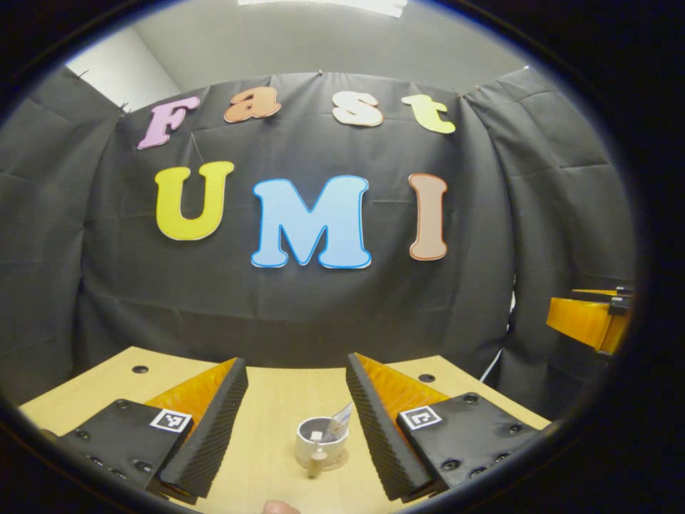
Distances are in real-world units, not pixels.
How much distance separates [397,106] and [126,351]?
61.37 inches

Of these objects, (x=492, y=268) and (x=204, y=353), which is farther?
(x=492, y=268)

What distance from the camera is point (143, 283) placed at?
0.574 metres

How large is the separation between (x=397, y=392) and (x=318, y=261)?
624 mm

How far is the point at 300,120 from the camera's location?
2.366 feet

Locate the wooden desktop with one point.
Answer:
(268, 457)

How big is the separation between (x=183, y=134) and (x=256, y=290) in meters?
0.794

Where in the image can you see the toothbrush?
[315, 457]

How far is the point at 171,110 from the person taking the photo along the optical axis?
63.6 centimetres

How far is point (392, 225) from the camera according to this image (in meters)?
0.727

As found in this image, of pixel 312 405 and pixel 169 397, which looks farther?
pixel 312 405

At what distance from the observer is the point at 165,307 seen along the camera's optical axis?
589 millimetres

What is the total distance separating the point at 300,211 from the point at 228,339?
525 millimetres

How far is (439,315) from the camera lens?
0.758 metres

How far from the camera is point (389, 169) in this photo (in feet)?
2.406

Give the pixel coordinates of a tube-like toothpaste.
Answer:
[340, 425]

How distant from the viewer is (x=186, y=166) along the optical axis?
0.636m

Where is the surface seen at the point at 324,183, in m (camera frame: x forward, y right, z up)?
(0.701, -0.051, 0.267)

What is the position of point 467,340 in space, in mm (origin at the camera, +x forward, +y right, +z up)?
(775, 531, -369)
